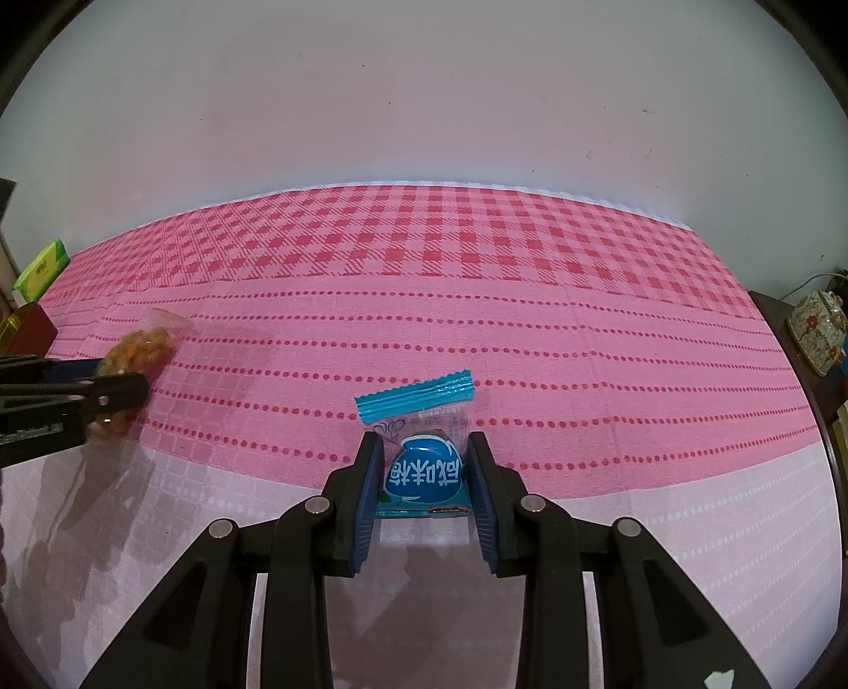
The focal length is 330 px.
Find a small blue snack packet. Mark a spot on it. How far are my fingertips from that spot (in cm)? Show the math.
Where the fingertips would meet: pixel (425, 448), depth ≈ 12.9 cm
Small blue snack packet: pixel (422, 420), depth ≈ 11.1 cm
Forward = object depth − fingertip depth = 11.1 − 12.9 = -1.8 cm
Right of the fingertips ≈ -0.1 cm
Down from the fingertips ≈ -1.5 cm
Distance = √(forward² + right² + down²) = √((-1.8)² + (-0.1)² + (-1.5)²) = 2.3 cm
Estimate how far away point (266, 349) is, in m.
0.164
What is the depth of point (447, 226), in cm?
24.2
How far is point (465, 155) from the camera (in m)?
0.287
